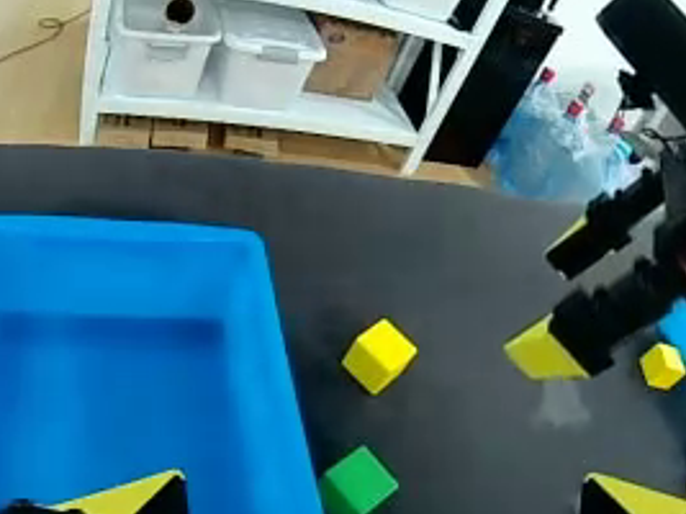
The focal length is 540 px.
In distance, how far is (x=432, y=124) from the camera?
1809 mm

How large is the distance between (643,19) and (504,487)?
11.22 inches

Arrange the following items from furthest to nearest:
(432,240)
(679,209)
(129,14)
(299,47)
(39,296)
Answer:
(299,47) → (129,14) → (432,240) → (39,296) → (679,209)

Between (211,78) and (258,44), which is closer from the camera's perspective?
(258,44)

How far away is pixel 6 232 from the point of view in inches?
9.57

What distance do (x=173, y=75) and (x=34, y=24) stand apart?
3.115 feet

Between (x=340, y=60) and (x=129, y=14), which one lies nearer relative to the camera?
(x=129, y=14)

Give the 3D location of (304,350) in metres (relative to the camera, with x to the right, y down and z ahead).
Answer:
(-0.025, 0.060, 0.344)

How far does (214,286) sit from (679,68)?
0.848ft

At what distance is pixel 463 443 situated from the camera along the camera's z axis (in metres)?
0.333

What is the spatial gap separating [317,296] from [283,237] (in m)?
0.059

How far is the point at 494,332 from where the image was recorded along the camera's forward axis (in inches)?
16.46

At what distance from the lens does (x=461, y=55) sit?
1.638 meters

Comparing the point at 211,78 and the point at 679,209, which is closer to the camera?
the point at 679,209

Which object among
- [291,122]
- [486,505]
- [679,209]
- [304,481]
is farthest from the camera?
[291,122]

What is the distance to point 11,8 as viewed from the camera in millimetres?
1825

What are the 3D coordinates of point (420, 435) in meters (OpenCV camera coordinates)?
(0.048, 0.113, 0.326)

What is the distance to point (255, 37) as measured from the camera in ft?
4.674

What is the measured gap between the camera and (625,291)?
0.551 feet

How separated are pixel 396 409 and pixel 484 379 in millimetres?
82

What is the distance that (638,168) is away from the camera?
180.1 cm

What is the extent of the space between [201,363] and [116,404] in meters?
0.057

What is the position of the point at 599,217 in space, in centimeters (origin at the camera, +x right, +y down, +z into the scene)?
(13.6, -2.2, 26.5)
